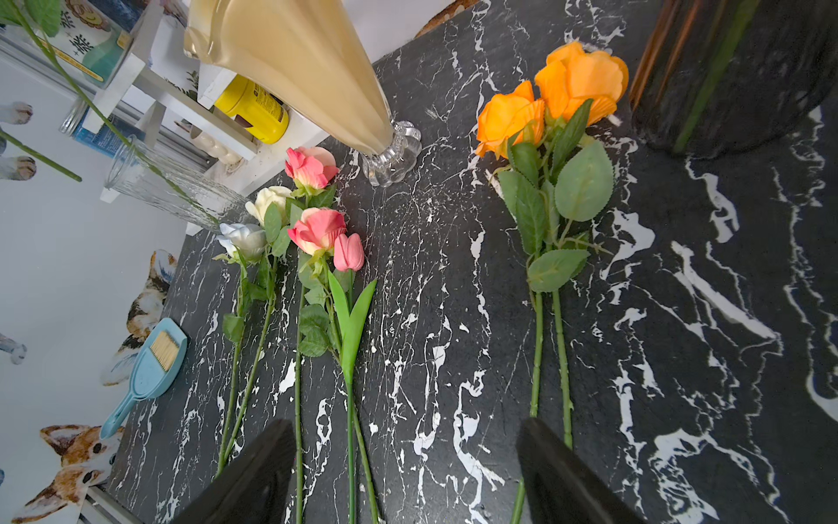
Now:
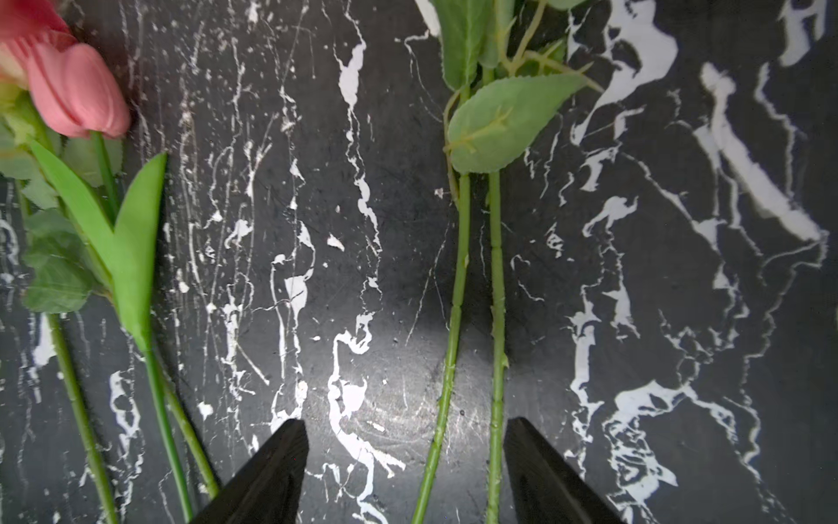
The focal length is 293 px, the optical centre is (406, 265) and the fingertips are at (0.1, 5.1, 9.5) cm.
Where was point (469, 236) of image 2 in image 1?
[543, 326]
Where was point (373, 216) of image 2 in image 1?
[486, 314]
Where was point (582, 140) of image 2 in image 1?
[607, 277]
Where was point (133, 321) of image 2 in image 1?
[347, 364]
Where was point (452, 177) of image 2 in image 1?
[531, 294]
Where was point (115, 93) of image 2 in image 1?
[362, 252]
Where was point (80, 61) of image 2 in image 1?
[354, 240]
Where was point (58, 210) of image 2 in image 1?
[320, 305]
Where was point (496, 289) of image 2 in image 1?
[562, 358]
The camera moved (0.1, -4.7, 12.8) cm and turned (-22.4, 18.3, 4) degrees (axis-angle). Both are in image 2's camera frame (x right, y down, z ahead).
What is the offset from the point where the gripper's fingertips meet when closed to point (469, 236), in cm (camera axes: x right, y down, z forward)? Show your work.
Match in image 1: (543, 326)
Lens distortion: small, but non-square pixels can throw off triangulation
Depth ≈ 14.0 cm
Right of the camera = (x - centre x) * depth / focal length = (469 - 406) * 14.0 / 293 = 3.0 cm
Down from the camera = (y - centre y) * depth / focal length = (236 - 265) * 14.0 / 293 = -1.4 cm
From the fingertips = (right, down, depth) - fingertips = (3.0, -1.4, 14.0) - (0.1, 5.1, 9.5) = (2.9, -6.5, 4.5) cm
Between the fingers? no
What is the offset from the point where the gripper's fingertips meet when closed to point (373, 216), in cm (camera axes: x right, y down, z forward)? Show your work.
Match in image 1: (486, 314)
Lens distortion: small, but non-square pixels can throw off triangulation
Depth ≈ 15.2 cm
Right of the camera = (x - centre x) * depth / focal length = (373 - 406) * 15.2 / 293 = -1.7 cm
Down from the camera = (y - centre y) * depth / focal length = (216 - 265) * 15.2 / 293 = -2.5 cm
From the fingertips = (right, down, depth) - fingertips = (-1.7, -2.5, 15.2) - (0.1, 5.1, 9.5) = (-1.8, -7.6, 5.7) cm
Between the fingers? no
